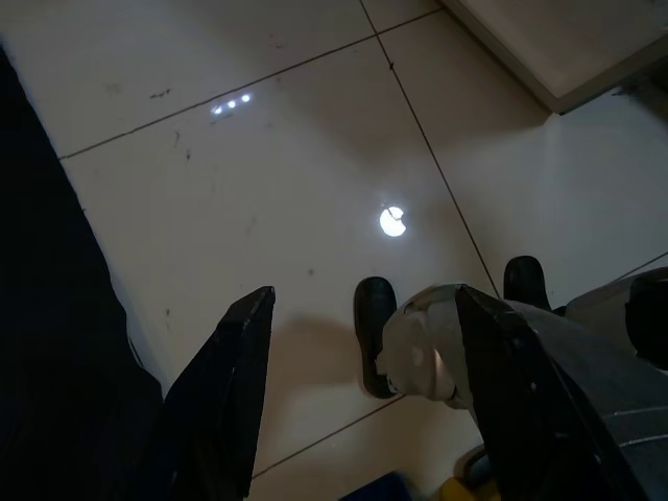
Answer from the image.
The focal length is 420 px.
Question: With the point at 224,466 as zero, what's the depth of the floor tiles at 262,188? Answer in a sentence.
Answer: Seen from the camera, the floor tiles at 262,188 lies further off than the point at 224,466 by about 62 centimeters.

Question: Looking at this photo, would you say the point at 469,333 is nearer to the camera than the point at 431,115?
Answer: yes

Question: Depth-wise, the point at 376,72 or the point at 527,334: which comes first? Answer in a sentence.
Answer: Comparing the point at 376,72 and the point at 527,334, the smaller distance from the camera belongs to the point at 527,334.

Question: I want to know how far the floor tiles at 262,188 is from the point at 404,22. Answer in a sentence.
Answer: The actual distance between the floor tiles at 262,188 and the point at 404,22 is close to 39 centimeters.

Question: Which one's nearer, the point at 404,22 or the point at 75,260? Answer in a sentence.
Answer: Comparing the point at 404,22 with the point at 75,260, the nearer to the camera is the point at 75,260.

